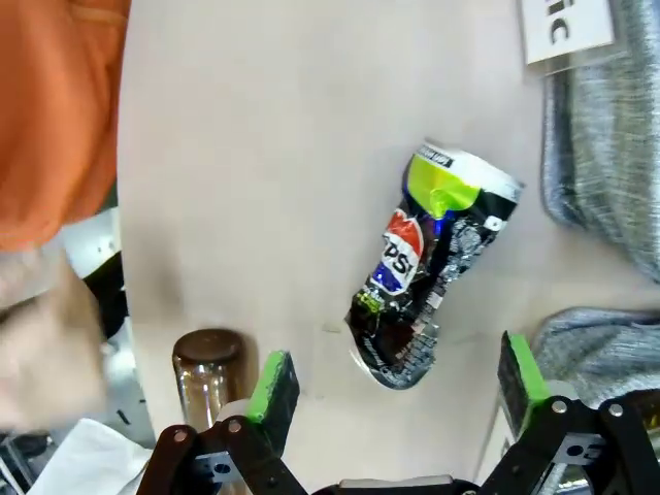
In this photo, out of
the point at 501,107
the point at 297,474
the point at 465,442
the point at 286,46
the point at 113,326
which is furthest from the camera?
the point at 113,326

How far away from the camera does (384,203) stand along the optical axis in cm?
21.4

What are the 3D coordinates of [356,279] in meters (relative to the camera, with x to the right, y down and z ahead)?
(0.016, 0.016, 0.230)

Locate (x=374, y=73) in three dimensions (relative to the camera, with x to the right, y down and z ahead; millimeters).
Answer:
(26, -103, 197)

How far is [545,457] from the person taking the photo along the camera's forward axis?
6.7 centimetres

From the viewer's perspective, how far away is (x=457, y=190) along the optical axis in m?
0.15

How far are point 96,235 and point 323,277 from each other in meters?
1.63

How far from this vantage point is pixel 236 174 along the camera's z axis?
9.37 inches

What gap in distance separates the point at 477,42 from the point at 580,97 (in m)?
0.07

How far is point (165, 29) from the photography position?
229mm

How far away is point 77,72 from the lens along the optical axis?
228 mm

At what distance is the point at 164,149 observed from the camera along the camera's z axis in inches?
9.89

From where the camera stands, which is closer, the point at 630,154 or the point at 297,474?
the point at 630,154

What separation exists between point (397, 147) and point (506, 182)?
0.08 m

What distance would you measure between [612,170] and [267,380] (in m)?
0.15

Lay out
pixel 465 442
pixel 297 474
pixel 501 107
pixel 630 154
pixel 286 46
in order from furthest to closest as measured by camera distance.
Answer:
pixel 297 474
pixel 465 442
pixel 286 46
pixel 501 107
pixel 630 154

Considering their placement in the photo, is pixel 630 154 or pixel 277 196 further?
pixel 277 196

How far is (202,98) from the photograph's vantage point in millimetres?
233

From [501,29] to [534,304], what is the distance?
0.16 meters

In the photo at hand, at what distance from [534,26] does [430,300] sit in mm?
157

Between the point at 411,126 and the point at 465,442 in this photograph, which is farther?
the point at 465,442

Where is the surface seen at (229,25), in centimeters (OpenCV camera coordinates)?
(-6.8, -15.5, 21.5)

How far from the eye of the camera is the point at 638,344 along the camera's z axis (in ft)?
0.46
